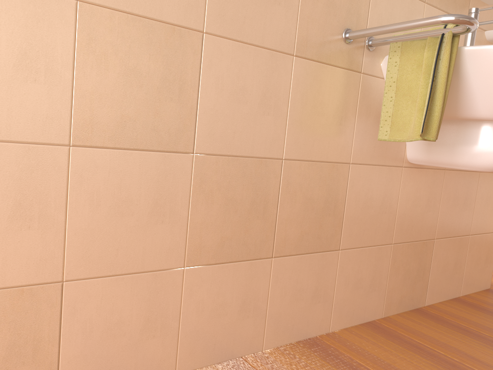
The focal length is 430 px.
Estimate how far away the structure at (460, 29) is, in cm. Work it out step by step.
Endpoints: (345, 41), (478, 21)
Real size: about 34.5 cm
Size in pixels = sqrt((478 - 345)^2 + (41 - 21)^2) = 134 px
Distance = focal length * real size / size in pixels = 430 * 34.5 / 134 = 110.7 cm
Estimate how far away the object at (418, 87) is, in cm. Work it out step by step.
Endpoints: (424, 39), (407, 141)
Real size: about 27.8 cm
Size in pixels = sqrt((424 - 407)^2 + (141 - 39)^2) = 103 px
Distance = focal length * real size / size in pixels = 430 * 27.8 / 103 = 116.1 cm
